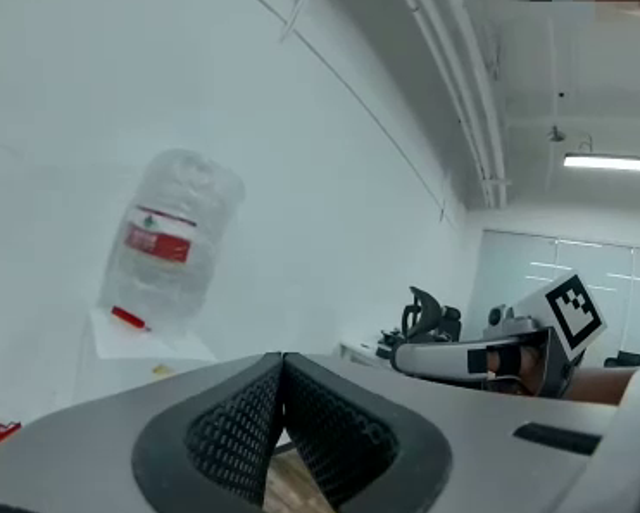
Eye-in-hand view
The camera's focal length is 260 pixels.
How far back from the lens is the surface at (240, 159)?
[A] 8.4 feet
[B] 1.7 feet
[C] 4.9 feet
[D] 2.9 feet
[D] 2.9 feet
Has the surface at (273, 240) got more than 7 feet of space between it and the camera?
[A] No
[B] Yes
[A] No
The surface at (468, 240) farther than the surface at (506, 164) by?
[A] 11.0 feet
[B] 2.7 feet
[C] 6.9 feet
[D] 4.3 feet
[B] 2.7 feet
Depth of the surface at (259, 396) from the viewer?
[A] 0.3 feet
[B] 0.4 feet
[A] 0.3 feet
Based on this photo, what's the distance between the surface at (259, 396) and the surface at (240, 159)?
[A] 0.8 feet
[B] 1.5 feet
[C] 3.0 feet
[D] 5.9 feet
[C] 3.0 feet
